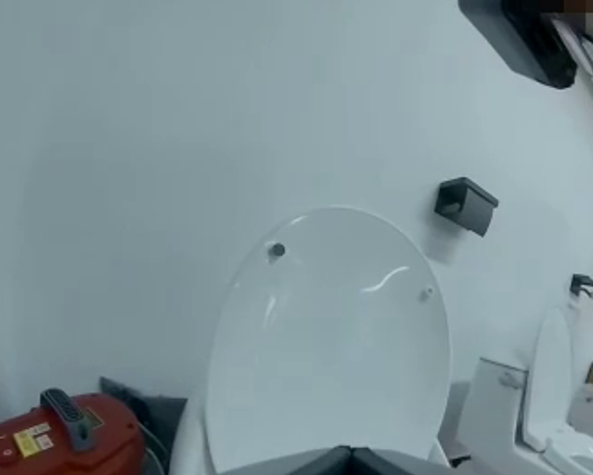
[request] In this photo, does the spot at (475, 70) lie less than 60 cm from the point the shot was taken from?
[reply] no
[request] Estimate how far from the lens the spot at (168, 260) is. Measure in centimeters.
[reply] 62.4
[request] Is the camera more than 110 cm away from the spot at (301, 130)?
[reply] no
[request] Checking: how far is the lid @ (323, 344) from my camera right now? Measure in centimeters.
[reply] 34.4
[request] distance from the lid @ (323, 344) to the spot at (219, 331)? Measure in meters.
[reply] 0.138
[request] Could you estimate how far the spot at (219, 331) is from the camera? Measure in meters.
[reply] 0.292
